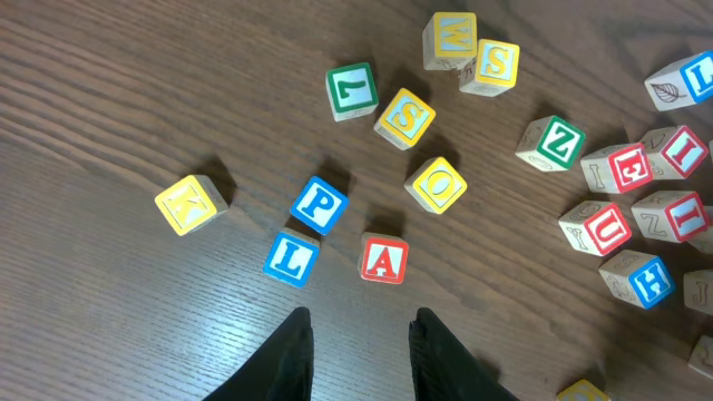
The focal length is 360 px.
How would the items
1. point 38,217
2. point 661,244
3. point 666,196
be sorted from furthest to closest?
point 661,244
point 666,196
point 38,217

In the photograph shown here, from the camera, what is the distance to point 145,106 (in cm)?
25.8

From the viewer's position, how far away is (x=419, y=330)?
0.084m

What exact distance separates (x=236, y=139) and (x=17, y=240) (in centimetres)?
17.0

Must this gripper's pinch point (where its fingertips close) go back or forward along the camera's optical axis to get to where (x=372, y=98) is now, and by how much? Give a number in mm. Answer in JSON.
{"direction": "forward", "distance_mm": 147}

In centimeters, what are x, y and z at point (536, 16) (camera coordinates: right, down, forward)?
(13.9, -14.5, 28.2)

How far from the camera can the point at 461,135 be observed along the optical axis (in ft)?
0.921

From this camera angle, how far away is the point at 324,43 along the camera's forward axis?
26.8 centimetres

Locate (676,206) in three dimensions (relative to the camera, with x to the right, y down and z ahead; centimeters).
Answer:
(23.7, 0.4, 26.7)

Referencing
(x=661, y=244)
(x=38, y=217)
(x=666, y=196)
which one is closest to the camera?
(x=38, y=217)

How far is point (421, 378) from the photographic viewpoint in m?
0.082

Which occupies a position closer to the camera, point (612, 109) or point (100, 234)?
point (100, 234)

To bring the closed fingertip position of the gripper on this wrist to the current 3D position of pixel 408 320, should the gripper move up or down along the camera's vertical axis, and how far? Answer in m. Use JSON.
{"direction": "down", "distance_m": 0.060}

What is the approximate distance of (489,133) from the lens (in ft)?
0.928

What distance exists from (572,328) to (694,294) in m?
0.105

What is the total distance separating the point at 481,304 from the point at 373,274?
0.102m

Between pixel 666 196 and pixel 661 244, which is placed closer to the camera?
pixel 666 196

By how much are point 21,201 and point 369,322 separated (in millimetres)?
265

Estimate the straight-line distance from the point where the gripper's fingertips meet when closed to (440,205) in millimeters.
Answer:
169

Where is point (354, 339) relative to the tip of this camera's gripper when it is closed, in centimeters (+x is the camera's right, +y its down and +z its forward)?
(-0.2, 7.4, 18.5)

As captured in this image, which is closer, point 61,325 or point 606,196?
point 61,325

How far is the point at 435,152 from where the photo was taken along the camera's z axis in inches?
11.00

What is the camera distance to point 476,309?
0.288 metres

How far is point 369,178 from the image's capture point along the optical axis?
0.275 m

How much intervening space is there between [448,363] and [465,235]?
230 mm

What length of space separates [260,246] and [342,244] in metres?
0.062

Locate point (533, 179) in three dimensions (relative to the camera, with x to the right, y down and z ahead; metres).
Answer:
(0.139, -0.017, 0.288)
